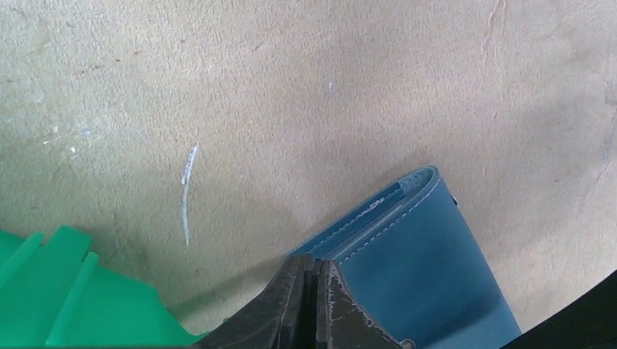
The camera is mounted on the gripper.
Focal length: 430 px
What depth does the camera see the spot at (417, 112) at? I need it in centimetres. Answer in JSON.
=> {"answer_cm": 17.3}
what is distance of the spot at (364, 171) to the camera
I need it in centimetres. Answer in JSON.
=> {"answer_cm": 17.0}
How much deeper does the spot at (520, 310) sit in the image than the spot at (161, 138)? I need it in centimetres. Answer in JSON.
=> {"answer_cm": 6.3}
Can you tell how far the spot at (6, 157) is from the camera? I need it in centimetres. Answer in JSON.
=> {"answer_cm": 13.5}
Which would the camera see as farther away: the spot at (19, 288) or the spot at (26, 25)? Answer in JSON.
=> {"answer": "spot at (26, 25)"}
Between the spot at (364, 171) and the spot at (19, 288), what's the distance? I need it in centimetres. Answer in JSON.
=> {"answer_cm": 11.7}
